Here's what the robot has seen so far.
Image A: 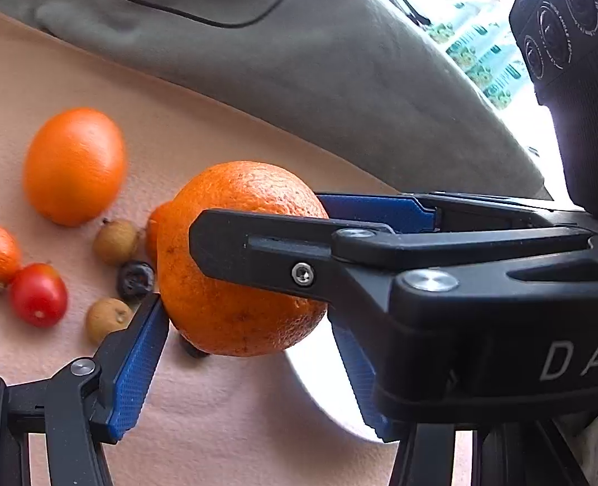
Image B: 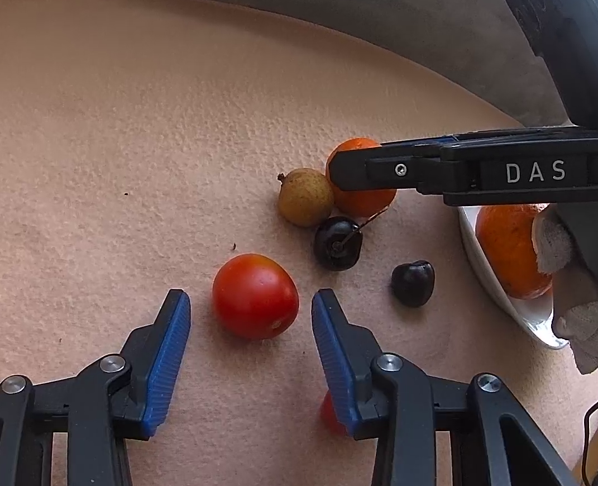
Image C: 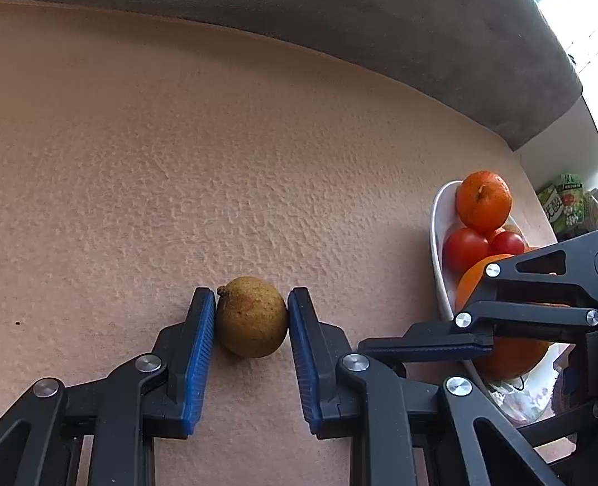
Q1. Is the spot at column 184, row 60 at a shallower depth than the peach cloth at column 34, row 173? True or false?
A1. False

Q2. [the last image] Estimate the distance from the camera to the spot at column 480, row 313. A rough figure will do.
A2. 13 centimetres

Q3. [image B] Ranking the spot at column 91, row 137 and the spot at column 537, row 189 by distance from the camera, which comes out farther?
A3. The spot at column 91, row 137

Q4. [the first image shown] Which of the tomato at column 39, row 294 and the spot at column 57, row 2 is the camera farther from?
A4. The spot at column 57, row 2

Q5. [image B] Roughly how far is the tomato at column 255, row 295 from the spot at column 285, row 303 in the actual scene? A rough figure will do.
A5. 1 centimetre

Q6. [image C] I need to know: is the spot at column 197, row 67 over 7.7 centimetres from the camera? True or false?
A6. True

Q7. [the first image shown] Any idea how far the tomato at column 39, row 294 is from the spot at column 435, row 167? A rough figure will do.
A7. 44 centimetres

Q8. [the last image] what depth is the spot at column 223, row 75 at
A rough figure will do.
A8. 19 centimetres

